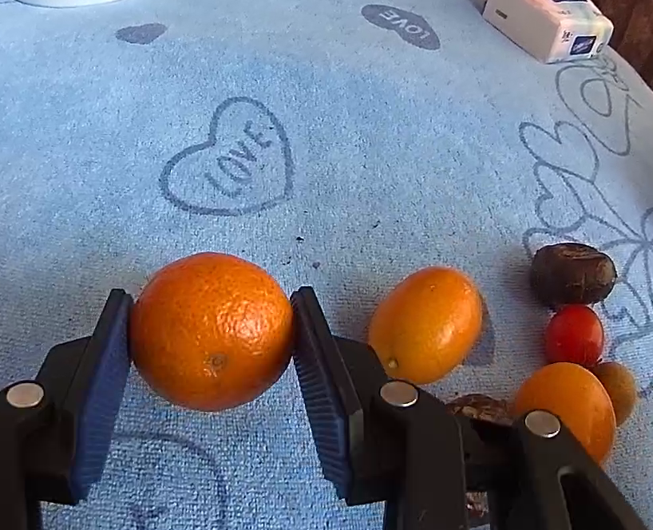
camera depth of the spot at (576, 22) (cm) = 38.3
farther from camera (the spot at (182, 358) vs the spot at (591, 88)) = spot at (591, 88)
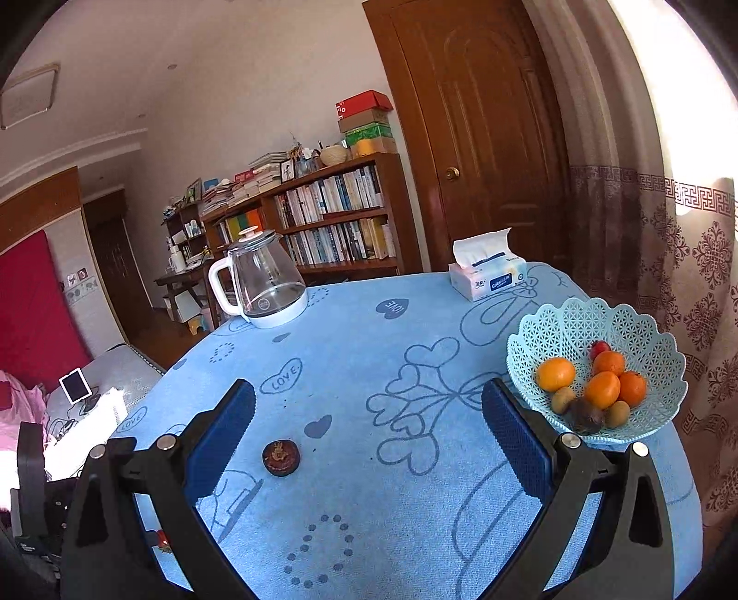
camera depth of the spot at (222, 207) (cm) = 179.0
farther from camera (the spot at (339, 171) vs the spot at (443, 540)) = spot at (339, 171)
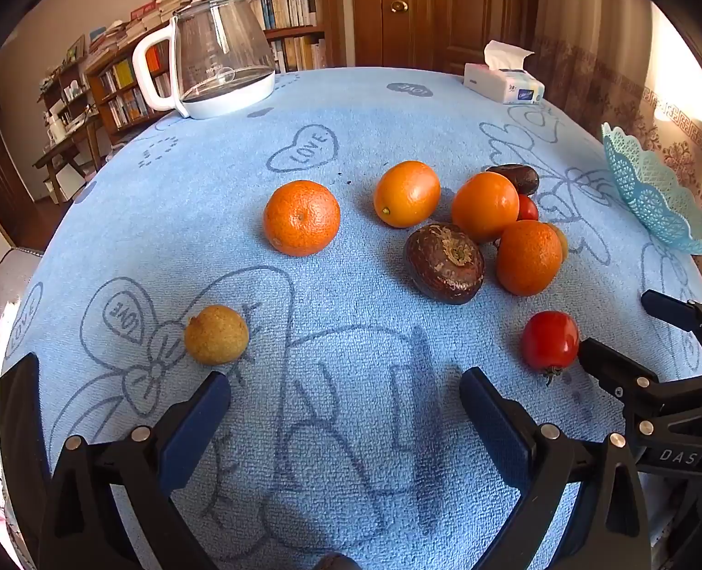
camera depth of the spot at (248, 153) (cm) = 21.9
farther from camera (the spot at (212, 229) vs the spot at (155, 183)) = spot at (155, 183)
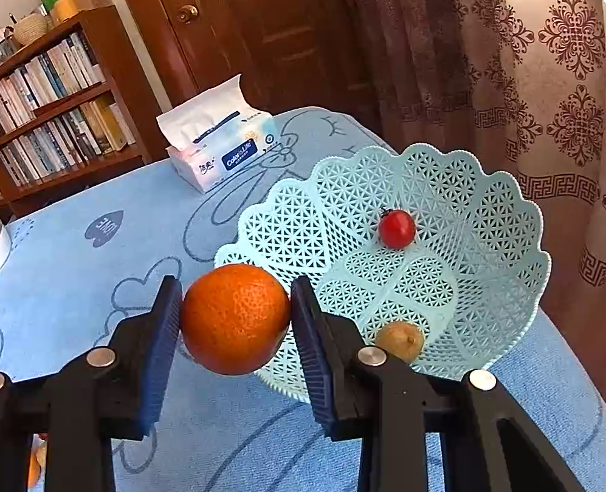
camera depth of the spot at (536, 103) (cm) = 50.5
farther from camera (the spot at (37, 396) vs the spot at (26, 285)) = spot at (26, 285)
